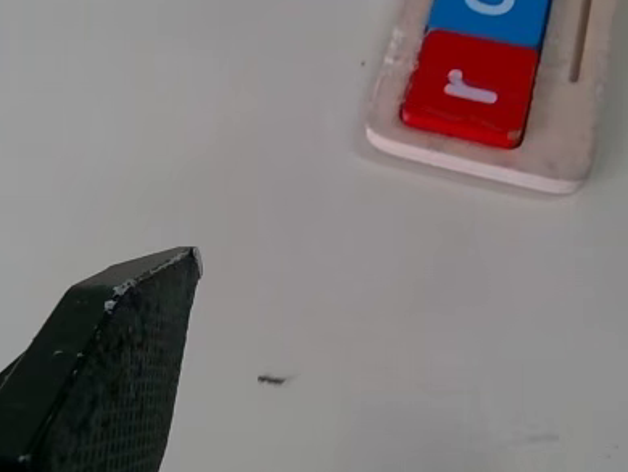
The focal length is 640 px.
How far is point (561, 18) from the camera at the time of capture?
0.17m

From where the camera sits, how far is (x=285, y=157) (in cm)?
16.9

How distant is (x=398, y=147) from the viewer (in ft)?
0.53

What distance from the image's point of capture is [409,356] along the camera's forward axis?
0.14 meters

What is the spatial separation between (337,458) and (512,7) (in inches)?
4.96

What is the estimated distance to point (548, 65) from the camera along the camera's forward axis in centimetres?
16.7

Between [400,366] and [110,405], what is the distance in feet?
0.28

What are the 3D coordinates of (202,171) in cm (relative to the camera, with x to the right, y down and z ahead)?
(-2.9, -1.7, 16.9)

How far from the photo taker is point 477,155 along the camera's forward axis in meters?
0.16

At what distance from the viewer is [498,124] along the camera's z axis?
15.5 centimetres

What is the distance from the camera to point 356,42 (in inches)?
7.19

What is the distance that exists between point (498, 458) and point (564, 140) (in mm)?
80

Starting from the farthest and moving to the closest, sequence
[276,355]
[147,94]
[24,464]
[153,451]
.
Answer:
[147,94]
[276,355]
[153,451]
[24,464]

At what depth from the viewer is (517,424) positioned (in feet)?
0.45

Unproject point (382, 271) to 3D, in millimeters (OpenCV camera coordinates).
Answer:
(17, 9, 154)

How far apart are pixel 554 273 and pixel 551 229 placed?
0.01m

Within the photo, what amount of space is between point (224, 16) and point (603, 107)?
11.2 cm

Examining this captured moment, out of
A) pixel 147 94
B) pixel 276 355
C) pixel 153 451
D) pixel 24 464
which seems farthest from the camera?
pixel 147 94

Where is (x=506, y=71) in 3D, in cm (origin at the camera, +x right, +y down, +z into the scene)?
(5.0, -4.3, 16.1)

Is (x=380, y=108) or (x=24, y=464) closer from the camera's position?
(x=24, y=464)

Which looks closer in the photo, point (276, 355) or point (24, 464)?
point (24, 464)

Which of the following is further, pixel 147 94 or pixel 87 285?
pixel 147 94

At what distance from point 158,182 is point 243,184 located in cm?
2.2
